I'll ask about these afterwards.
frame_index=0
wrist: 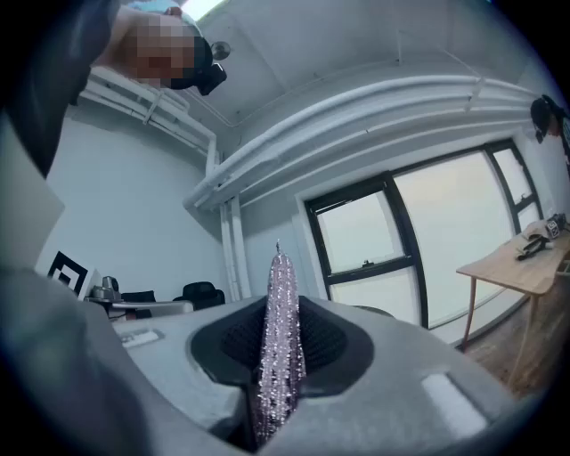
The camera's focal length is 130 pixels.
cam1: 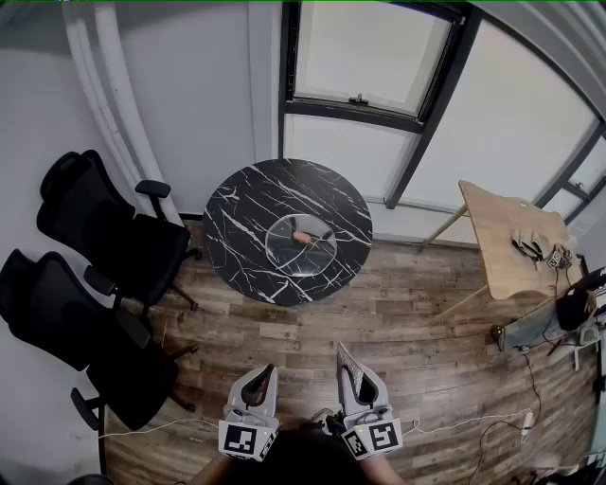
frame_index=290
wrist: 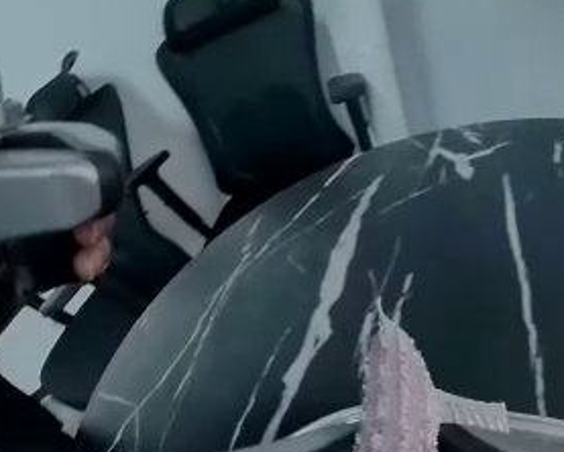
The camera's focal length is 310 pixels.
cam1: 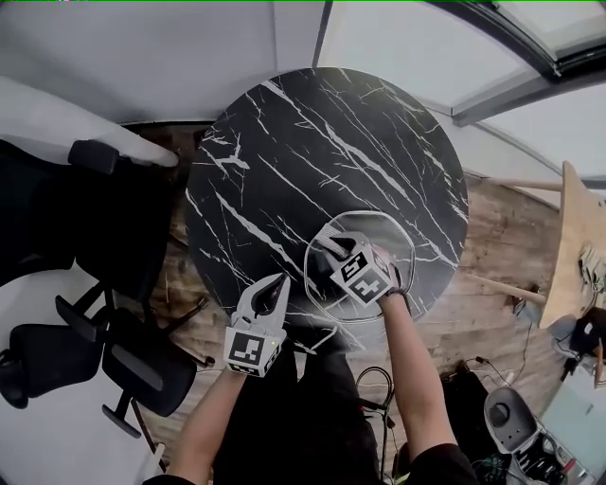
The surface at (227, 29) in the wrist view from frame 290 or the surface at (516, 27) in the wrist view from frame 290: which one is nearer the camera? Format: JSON {"result": "surface at (516, 27) in the wrist view from frame 290"}
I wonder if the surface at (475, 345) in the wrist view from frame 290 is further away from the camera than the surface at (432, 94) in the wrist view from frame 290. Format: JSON {"result": false}
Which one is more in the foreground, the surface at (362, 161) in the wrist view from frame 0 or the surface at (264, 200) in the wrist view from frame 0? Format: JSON {"result": "surface at (362, 161) in the wrist view from frame 0"}
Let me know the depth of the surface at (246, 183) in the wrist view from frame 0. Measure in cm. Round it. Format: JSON {"result_cm": 119}
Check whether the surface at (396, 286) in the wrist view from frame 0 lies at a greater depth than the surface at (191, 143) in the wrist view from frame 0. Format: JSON {"result": false}
